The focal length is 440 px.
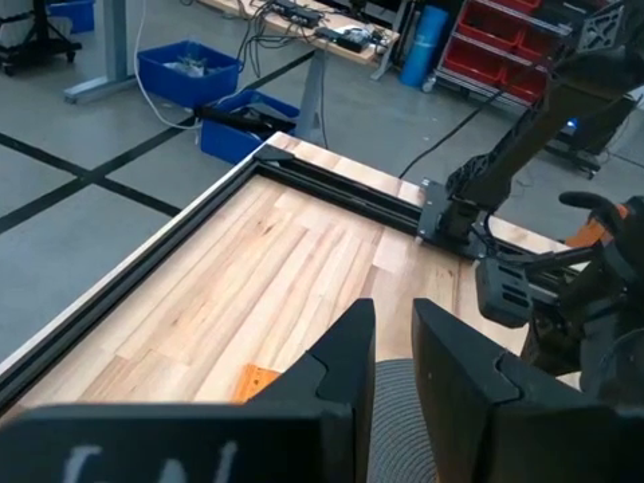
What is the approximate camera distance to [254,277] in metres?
0.59

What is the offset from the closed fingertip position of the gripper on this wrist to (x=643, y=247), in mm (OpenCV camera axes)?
(191, -16, 157)

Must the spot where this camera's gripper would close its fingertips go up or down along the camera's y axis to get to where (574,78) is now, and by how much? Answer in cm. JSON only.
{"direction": "up", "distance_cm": 18.7}

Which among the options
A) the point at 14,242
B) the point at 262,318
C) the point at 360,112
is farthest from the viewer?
the point at 360,112

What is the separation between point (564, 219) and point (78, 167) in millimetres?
2902

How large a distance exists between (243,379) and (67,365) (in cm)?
16.7

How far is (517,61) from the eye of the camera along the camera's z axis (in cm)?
404.5

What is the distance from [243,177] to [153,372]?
0.39 meters

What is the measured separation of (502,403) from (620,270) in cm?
28.2

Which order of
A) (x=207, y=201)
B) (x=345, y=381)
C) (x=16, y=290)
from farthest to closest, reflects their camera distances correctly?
1. (x=16, y=290)
2. (x=207, y=201)
3. (x=345, y=381)

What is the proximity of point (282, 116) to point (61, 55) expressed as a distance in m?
1.53

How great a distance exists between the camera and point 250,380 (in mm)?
462

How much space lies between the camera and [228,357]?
1.585 ft

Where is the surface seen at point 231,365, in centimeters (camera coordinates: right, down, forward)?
(-9.7, 13.4, 47.5)

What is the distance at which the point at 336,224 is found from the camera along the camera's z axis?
2.379 feet

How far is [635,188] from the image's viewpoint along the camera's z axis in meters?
3.72

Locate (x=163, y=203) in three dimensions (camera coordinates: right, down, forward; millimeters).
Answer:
(-709, -171, 2009)

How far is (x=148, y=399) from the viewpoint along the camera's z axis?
427 millimetres

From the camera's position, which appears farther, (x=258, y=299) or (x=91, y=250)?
(x=91, y=250)

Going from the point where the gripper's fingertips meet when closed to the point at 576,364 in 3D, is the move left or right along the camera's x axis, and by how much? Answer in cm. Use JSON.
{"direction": "right", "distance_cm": 18.0}

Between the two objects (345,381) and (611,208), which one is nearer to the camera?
(345,381)

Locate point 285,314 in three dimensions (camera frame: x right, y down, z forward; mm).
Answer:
(-45, 92, 549)

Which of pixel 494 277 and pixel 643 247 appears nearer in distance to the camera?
pixel 643 247

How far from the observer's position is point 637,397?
0.24 m

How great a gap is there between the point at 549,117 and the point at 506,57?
421.6cm

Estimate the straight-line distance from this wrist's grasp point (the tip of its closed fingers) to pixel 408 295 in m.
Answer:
0.54

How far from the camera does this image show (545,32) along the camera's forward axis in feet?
12.73
